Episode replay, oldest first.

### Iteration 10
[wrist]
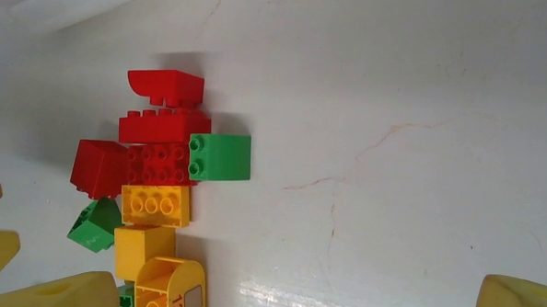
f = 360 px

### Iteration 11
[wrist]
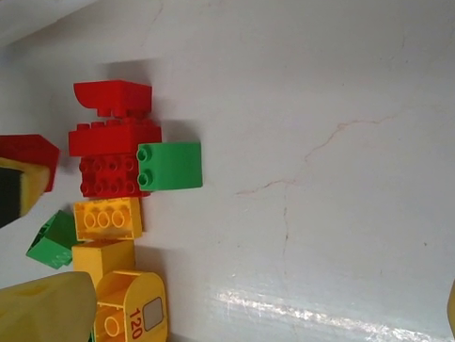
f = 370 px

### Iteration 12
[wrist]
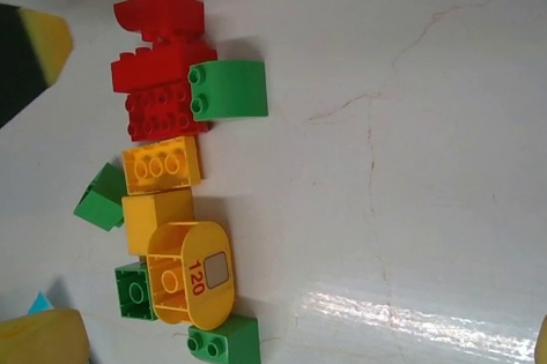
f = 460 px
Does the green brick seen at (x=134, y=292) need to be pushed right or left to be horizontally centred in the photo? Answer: right
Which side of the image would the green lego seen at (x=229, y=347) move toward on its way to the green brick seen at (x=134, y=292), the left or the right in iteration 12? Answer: left
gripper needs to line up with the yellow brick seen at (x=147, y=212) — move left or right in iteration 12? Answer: left
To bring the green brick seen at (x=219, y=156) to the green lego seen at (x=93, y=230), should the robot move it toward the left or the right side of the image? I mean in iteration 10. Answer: left
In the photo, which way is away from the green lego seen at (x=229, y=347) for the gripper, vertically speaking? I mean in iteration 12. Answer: up
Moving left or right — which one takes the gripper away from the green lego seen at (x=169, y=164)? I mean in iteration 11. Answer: right
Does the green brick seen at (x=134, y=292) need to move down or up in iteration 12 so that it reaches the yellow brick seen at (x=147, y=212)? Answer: up
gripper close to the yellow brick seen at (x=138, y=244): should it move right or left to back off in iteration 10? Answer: right
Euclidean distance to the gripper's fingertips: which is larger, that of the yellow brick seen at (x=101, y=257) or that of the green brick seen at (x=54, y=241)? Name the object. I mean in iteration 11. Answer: green brick
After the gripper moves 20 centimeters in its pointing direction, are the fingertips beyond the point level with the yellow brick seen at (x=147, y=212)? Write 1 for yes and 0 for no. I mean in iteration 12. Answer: 1
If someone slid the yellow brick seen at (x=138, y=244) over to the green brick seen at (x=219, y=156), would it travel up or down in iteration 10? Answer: up
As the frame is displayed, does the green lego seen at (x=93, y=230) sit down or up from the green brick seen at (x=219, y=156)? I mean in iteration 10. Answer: down
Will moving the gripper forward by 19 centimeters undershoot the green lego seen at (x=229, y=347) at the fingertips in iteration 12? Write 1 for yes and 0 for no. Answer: 0
